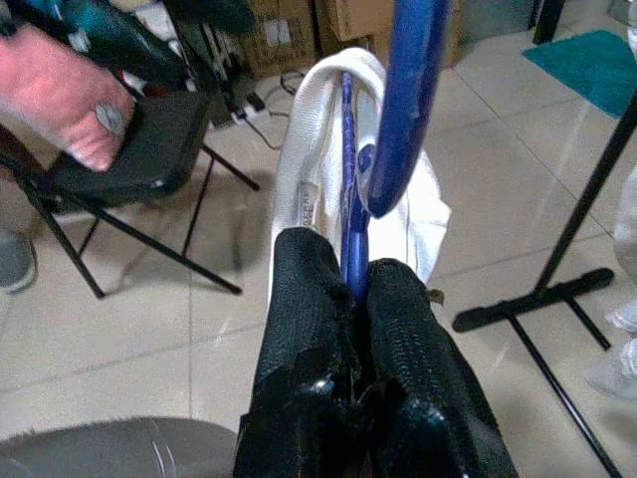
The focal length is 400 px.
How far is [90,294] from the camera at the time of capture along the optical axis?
119.1cm

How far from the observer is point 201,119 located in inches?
37.59

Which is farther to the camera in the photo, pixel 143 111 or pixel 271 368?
pixel 143 111

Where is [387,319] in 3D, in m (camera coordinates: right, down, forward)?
(0.012, 0.014, 0.069)

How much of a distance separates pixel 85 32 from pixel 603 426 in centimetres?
96.1

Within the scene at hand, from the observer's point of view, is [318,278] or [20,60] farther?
[20,60]

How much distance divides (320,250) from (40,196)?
1001 millimetres

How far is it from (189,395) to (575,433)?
804 millimetres

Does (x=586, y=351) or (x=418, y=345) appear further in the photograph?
(x=586, y=351)

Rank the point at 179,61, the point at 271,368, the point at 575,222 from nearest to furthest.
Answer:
the point at 271,368, the point at 179,61, the point at 575,222

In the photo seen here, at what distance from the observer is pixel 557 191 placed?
1086 millimetres

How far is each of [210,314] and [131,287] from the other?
29.5cm

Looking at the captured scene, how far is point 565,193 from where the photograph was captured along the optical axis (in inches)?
42.39

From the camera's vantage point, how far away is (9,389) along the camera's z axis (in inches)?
40.71

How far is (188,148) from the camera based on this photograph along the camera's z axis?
892 mm

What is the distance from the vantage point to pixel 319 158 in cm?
16.2

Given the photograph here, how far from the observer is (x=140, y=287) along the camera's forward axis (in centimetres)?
116.9

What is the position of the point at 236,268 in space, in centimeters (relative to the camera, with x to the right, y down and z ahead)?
(-24.0, 9.4, 114.3)

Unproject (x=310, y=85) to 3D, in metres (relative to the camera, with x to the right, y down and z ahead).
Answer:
(-0.004, -0.056, 0.148)

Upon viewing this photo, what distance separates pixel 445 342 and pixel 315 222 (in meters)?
0.10

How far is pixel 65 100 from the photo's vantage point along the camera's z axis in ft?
2.57

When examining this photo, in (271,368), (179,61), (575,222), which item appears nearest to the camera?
(271,368)

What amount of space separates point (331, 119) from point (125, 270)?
1.24 m
